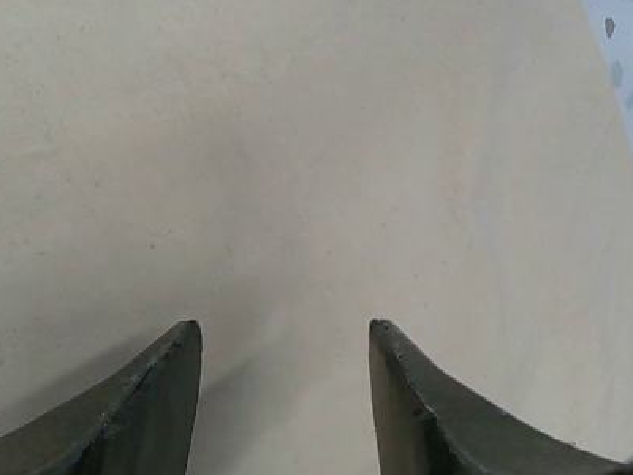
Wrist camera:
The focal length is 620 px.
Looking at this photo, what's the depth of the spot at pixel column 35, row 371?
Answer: 14.8 centimeters from the camera.
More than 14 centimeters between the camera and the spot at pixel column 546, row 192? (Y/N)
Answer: Y
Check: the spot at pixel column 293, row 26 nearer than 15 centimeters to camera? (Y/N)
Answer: N
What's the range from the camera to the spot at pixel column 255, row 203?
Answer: The spot at pixel column 255, row 203 sits about 18.4 centimeters away.
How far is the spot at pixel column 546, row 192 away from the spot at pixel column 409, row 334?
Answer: Just about 9.8 centimeters.
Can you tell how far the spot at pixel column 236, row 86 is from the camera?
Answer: It's about 18.2 centimeters away.
